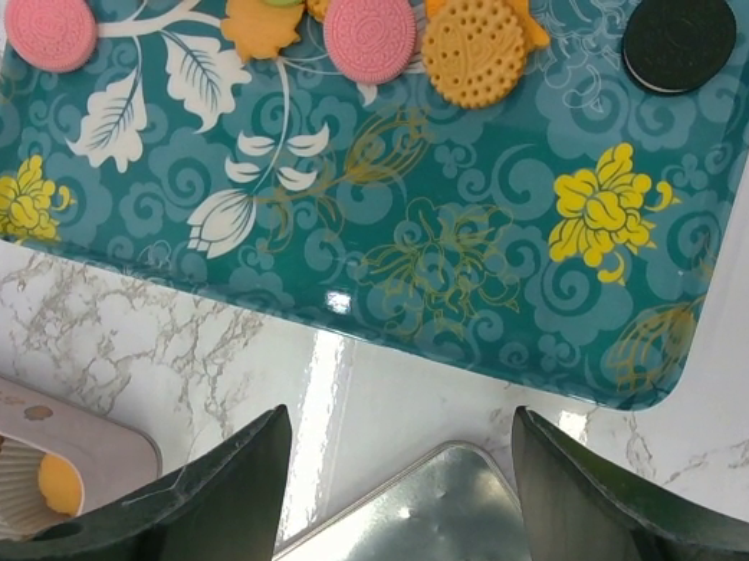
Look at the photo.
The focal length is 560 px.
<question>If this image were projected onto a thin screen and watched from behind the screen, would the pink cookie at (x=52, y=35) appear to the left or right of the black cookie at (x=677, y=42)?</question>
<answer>right</answer>
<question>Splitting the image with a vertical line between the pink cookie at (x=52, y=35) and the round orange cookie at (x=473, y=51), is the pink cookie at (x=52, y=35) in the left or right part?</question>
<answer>left</answer>
